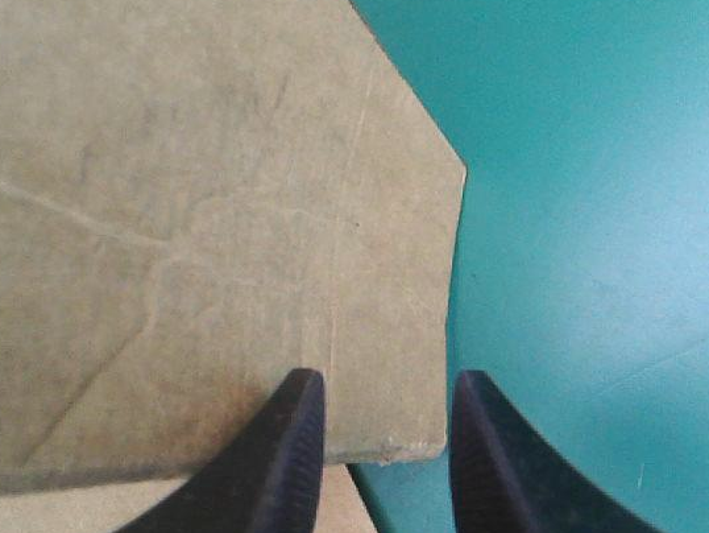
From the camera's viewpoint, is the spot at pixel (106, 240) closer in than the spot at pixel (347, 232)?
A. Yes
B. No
A
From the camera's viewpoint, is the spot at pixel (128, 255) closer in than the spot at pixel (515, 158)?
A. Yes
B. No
A
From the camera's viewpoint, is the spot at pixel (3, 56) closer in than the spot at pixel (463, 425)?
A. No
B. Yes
B
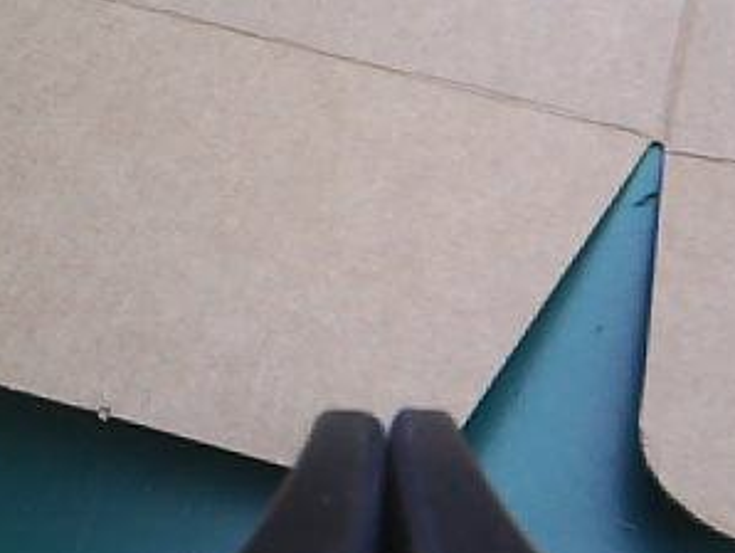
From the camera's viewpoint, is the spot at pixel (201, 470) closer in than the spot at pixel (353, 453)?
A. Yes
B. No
B
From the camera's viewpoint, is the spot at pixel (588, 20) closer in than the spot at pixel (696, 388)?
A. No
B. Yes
A
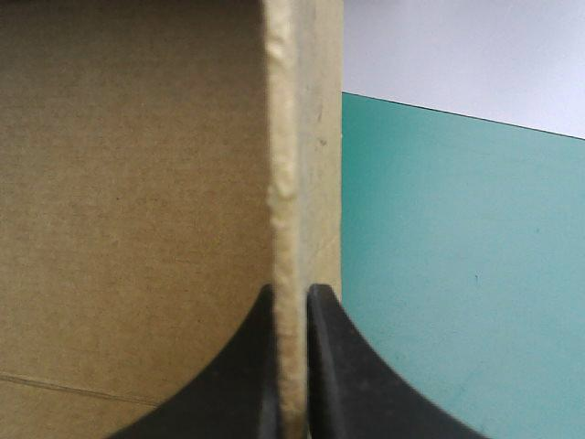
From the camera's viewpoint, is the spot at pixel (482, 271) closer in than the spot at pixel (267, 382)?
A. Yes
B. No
B
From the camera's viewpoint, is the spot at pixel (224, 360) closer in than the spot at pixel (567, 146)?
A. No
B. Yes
B
